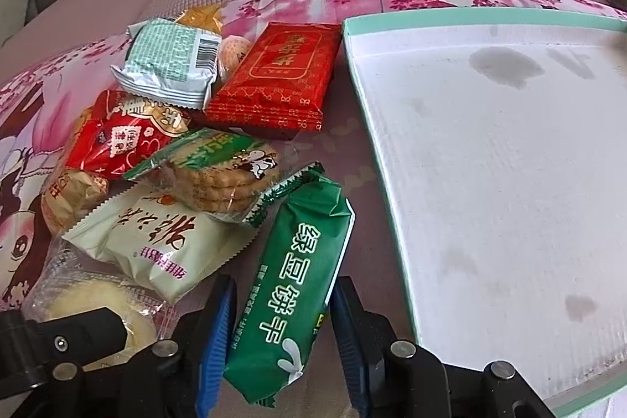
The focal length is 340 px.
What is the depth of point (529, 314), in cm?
10.4
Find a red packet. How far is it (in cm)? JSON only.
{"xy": [119, 136], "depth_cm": 16.5}
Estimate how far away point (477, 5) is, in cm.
22.8
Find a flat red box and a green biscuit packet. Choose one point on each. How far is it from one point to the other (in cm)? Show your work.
Flat red box: at (279, 76), depth ~ 17.1 cm
Green biscuit packet: at (295, 275), depth ~ 10.2 cm
Difference across the image ~ 8.7 cm
Depth difference = 17.1 - 10.2 = 6.9 cm
Total distance = sqrt(difference across the image**2 + depth difference**2) = sqrt(8.7**2 + 6.9**2) = 11.1 cm
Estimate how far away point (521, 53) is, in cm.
18.6
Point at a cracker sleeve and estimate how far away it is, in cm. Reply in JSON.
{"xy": [217, 175], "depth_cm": 14.1}
